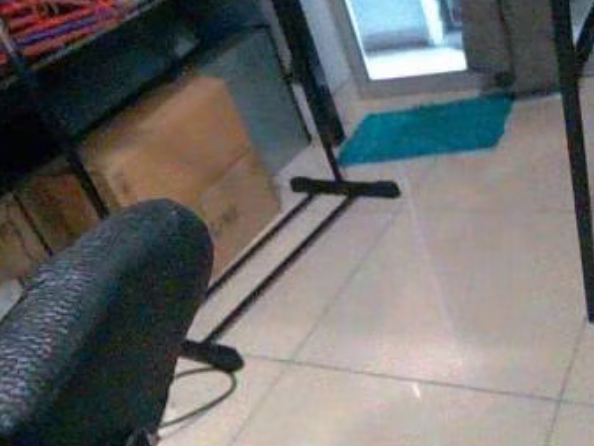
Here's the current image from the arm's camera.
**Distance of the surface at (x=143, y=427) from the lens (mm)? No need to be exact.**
81

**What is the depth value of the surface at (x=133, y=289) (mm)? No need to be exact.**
79

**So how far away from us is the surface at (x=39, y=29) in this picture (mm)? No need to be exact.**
1301

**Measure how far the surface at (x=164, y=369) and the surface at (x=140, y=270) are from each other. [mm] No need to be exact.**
16

